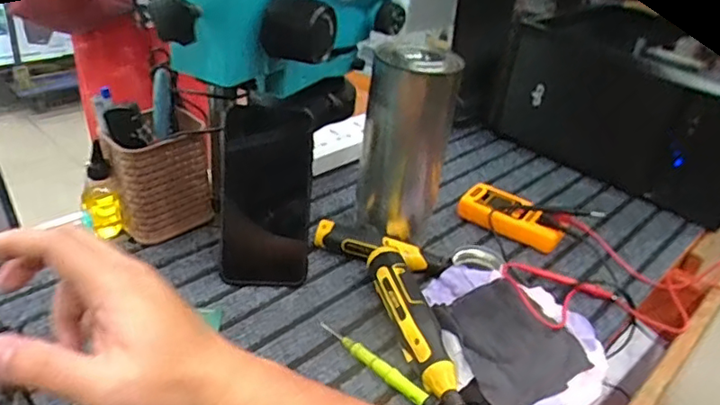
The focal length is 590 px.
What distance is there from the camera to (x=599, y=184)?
32.36 inches

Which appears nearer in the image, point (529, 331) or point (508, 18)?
point (529, 331)

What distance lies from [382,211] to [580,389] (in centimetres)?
25.1

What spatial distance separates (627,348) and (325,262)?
1.233 ft

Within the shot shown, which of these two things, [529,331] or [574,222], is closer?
[529,331]

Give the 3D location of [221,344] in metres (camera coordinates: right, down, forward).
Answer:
(-0.084, 0.087, 0.359)

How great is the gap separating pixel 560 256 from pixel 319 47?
1.235ft

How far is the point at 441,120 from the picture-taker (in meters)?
0.584

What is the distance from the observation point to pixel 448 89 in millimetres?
560

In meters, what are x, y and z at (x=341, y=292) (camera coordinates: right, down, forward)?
(-0.018, 0.086, 0.558)

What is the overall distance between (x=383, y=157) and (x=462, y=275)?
5.58 inches

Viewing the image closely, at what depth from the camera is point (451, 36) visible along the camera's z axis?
0.857 m

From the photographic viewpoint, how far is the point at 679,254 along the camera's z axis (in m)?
0.687

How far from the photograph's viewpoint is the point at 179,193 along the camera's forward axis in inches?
23.03

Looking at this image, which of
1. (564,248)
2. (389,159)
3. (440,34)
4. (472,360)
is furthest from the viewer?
(440,34)

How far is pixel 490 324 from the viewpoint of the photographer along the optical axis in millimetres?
519

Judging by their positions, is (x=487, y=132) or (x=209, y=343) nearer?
(x=209, y=343)

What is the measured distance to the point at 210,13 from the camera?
1.358 ft

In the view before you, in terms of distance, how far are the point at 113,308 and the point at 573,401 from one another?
0.353 metres

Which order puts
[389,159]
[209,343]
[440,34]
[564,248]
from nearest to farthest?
[209,343] < [389,159] < [564,248] < [440,34]

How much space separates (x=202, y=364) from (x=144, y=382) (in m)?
0.033

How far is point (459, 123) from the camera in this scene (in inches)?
37.27

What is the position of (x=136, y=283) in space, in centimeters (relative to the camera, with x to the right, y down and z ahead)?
(-13.1, 4.8, 34.4)
